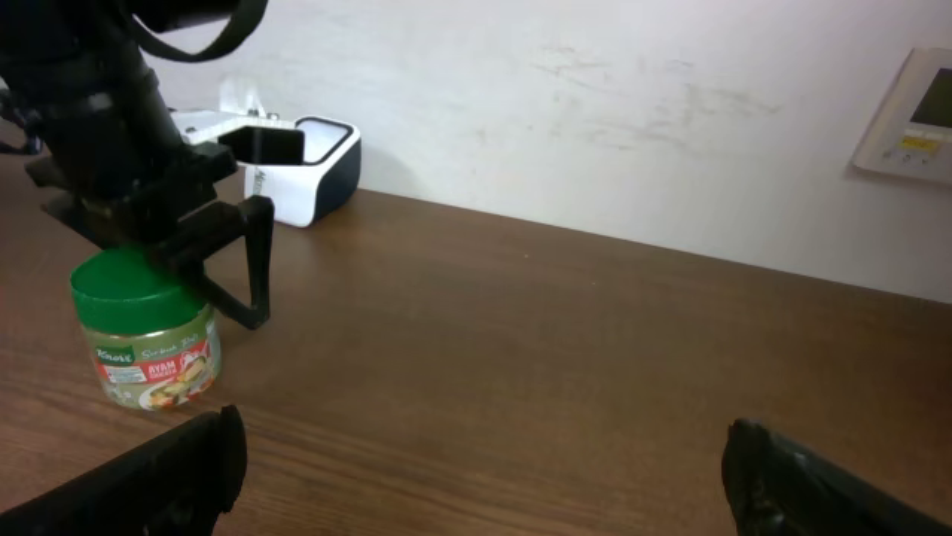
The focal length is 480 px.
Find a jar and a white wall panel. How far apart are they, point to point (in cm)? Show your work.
Jar: pixel (145, 331), depth ≈ 26.3 cm
White wall panel: pixel (909, 110), depth ≈ 50.5 cm
Offset in the image plane ≈ 67.2 cm
Depth offset = 50.5 - 26.3 = 24.2 cm
Total distance = √(offset in the image plane² + depth offset²) = √(67.2² + 24.2²) = 71.4 cm
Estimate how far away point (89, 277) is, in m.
0.264
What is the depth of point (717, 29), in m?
0.501
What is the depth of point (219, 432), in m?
0.091
